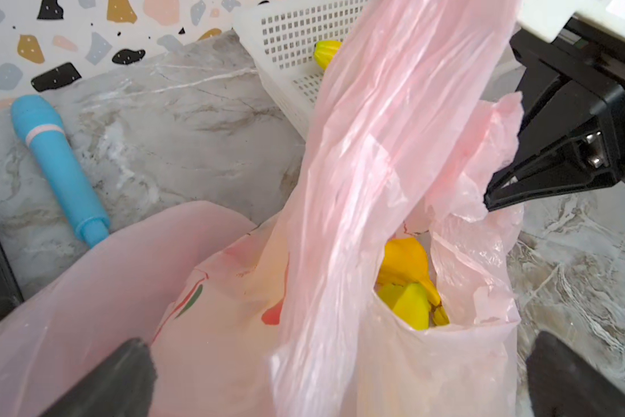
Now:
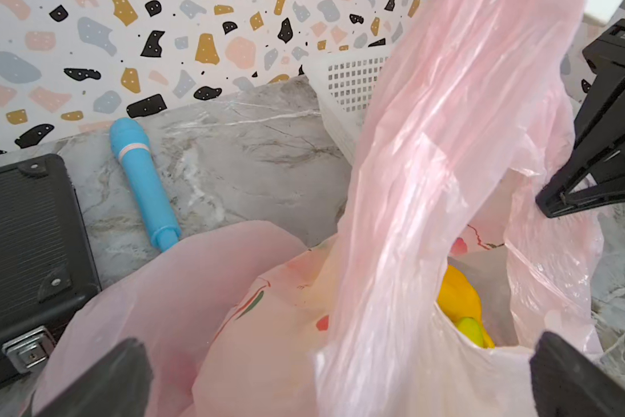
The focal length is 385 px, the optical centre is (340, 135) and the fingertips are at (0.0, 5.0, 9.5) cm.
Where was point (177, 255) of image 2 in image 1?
[101, 256]
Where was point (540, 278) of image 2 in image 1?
[464, 260]
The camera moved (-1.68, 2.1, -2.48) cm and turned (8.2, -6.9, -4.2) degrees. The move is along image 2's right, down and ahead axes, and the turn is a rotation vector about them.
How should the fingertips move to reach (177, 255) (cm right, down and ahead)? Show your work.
Match in image 1: (101, 256)
Lens distortion: small
With the camera's turn undone = (101, 256) rotated by (-8.2, 6.9, 4.2) degrees = (141, 293)
Disparity in y = 293 - 255 = 38 px
Pixels from centre = 293 - 135 = 158 px
Depth = (focal length * move down - pixels from centre * move ahead) / disparity = (385 * 2.1 - 158 * (-2.48)) / 38 = (808.5 - (-391.84)) / 38 = 1200.34 / 38 = 31.6 cm
Right of the camera ~ -13.3 cm
Down from the camera ~ 9.1 cm
Offset = (right, down, depth) - fingertips = (-13.3, 9.1, 31.6) - (0.0, 5.0, 9.5) = (-13.3, 4.1, 22.1) cm
If I closed now, would that point be between the fingertips? no
